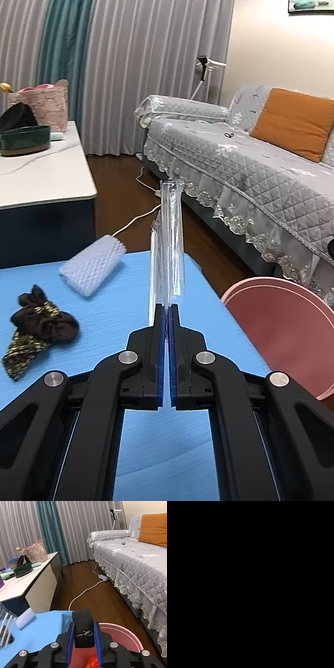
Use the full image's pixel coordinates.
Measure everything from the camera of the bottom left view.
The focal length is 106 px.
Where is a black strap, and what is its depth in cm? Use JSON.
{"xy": [84, 630], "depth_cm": 11.5}
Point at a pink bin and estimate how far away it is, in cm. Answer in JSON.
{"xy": [135, 641], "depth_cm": 26.7}
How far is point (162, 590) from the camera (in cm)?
30.3
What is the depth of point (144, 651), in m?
0.07
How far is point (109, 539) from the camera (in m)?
1.41
